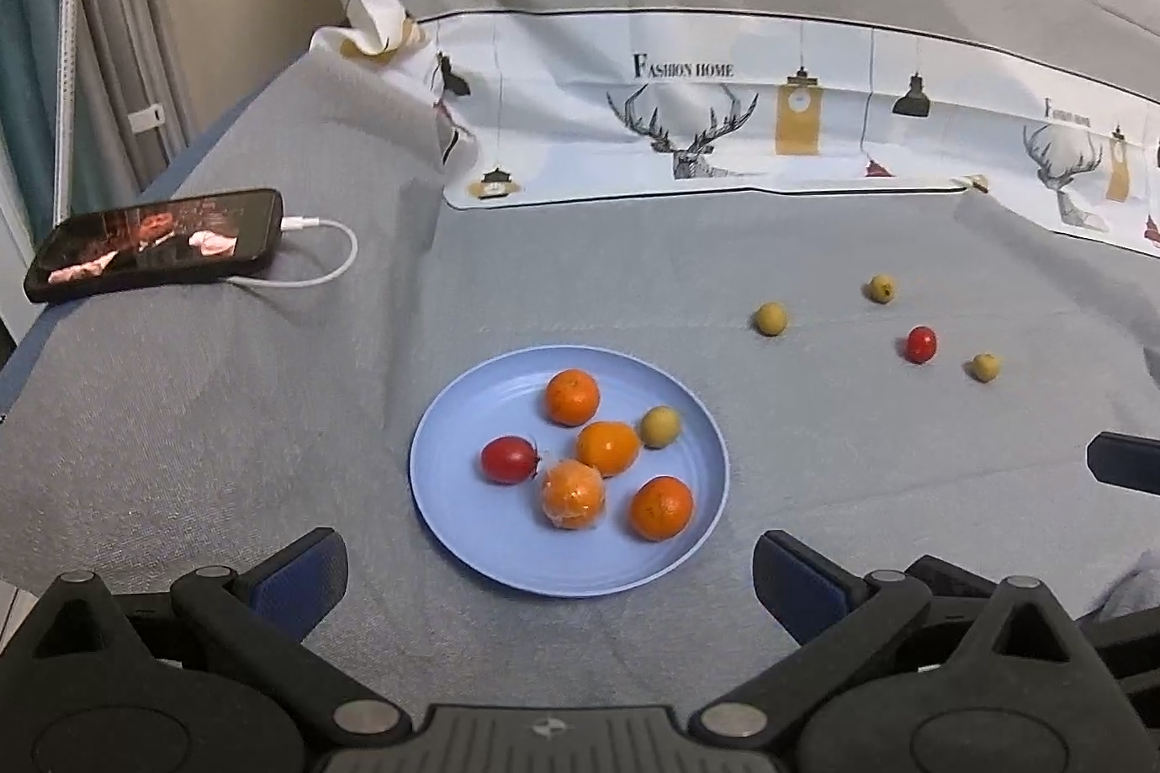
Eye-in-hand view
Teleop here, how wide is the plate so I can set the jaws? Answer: Roughly 20.0 cm.
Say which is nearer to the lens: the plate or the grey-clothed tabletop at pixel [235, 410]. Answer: Pretty sure it's the grey-clothed tabletop.
